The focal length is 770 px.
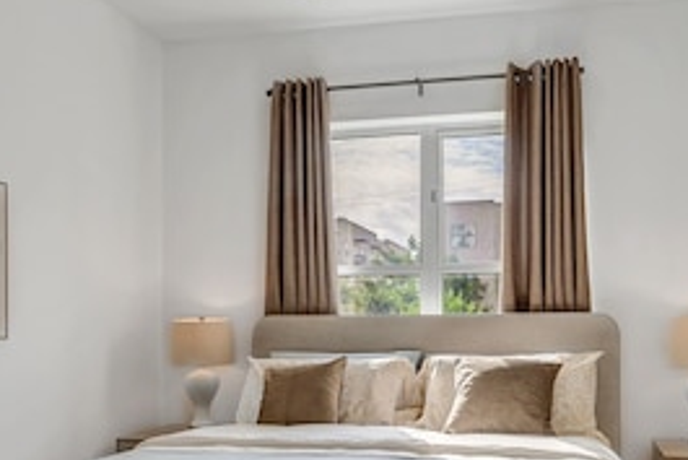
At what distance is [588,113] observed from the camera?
161 inches

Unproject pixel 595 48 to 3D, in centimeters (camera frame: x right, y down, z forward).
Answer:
(135, -95, 412)

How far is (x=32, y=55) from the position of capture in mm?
3846

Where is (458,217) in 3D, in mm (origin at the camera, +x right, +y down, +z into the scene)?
(658, -63, 4332)

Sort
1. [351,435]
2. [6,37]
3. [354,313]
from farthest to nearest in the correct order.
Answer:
[354,313]
[6,37]
[351,435]

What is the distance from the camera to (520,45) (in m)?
4.25

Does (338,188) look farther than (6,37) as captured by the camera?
Yes

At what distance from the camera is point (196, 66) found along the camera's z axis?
4852 mm

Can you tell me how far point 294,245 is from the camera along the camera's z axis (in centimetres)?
439

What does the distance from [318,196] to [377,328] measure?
825mm

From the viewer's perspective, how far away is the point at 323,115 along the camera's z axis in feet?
14.6

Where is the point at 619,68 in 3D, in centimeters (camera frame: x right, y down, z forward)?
(147, -84, 407)

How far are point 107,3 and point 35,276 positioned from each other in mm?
1551

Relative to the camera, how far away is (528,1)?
4122 millimetres

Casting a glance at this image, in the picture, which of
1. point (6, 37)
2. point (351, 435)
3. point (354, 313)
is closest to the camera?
point (351, 435)

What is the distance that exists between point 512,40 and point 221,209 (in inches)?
75.2

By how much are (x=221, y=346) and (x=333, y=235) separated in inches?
34.2

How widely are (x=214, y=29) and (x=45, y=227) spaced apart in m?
1.57

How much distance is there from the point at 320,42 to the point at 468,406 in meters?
2.37

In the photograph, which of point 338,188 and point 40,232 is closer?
point 40,232

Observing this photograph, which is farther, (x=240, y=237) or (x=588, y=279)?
(x=240, y=237)

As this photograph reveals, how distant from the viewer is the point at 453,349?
395 centimetres

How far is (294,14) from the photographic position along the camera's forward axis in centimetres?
444
